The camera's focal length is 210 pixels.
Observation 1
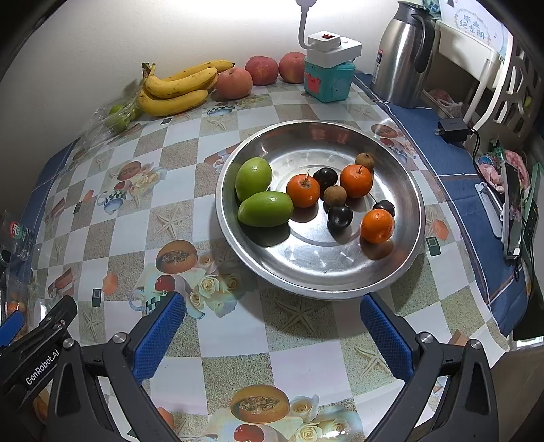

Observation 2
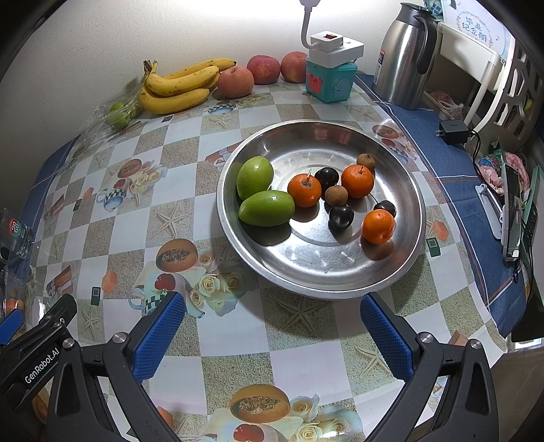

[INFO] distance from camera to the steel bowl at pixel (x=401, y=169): 8.5 in
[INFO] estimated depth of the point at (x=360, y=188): 8.3 in
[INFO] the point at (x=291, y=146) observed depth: 10.3 in
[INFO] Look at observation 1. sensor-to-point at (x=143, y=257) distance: 8.4 in
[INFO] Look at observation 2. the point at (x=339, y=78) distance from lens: 10.9 in
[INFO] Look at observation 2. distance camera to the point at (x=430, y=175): 9.8 in
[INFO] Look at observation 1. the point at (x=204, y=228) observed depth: 8.9 in
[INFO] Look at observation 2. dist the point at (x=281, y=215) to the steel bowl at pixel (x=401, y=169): 6.6 in
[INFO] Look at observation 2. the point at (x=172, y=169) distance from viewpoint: 10.5 in
